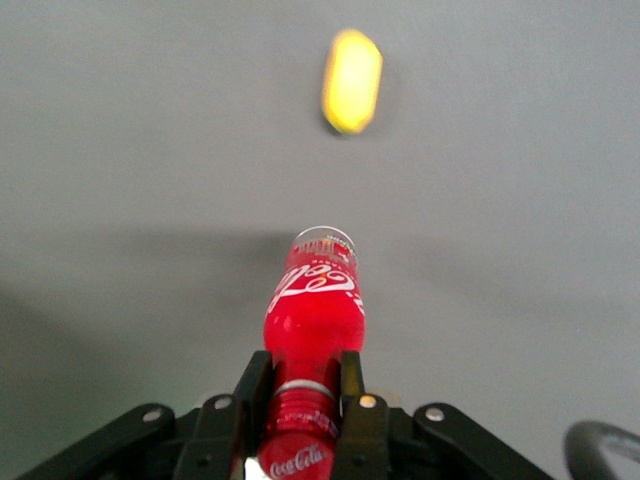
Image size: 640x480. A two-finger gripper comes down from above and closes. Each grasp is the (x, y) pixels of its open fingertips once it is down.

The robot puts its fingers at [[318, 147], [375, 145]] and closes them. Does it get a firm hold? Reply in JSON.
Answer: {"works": false, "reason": "misses"}

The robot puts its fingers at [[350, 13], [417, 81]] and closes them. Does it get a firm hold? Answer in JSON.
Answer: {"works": false, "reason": "slips"}

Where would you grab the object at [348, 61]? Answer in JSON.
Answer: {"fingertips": [[315, 80], [383, 88]]}

